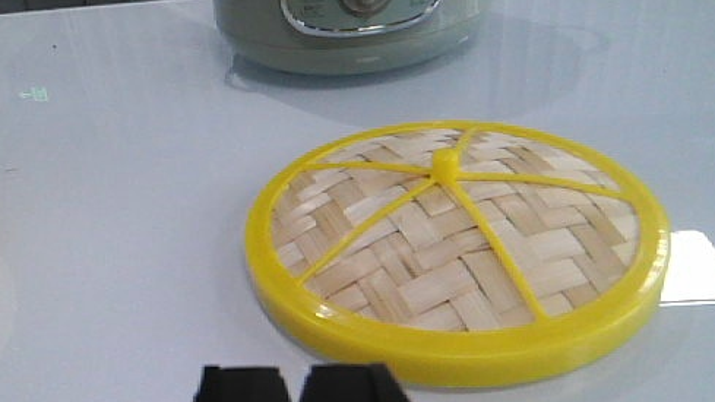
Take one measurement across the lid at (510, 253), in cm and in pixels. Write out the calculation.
Physical size ~ 20.5 cm
Opposite edges: (247, 253), (667, 253)
Size in the image = 667 - 247 = 420 px
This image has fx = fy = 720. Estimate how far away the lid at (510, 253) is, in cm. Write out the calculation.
Distance = focal length * physical size / size in the image = 720 * 20.5 / 420 = 35.1 cm
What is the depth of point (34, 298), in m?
0.398
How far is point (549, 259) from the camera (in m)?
0.336
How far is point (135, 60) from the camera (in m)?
0.700
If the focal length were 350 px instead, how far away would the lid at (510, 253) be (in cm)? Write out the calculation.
Distance = focal length * physical size / size in the image = 350 * 20.5 / 420 = 17.1 cm
